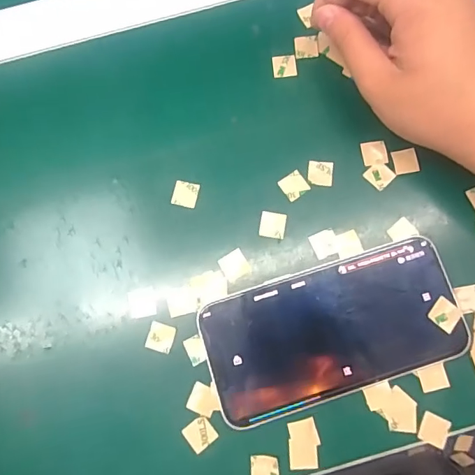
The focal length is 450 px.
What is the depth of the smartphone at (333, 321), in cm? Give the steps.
Edges: (209, 370), (451, 287)
Actual size across the view ≈ 14.7 cm
Size in the image = √((451 - 209)² + (370 - 287)²) = 256 px
Depth = focal length · actual size / size in the image = 450 · 14.7 / 256 = 25.8 cm
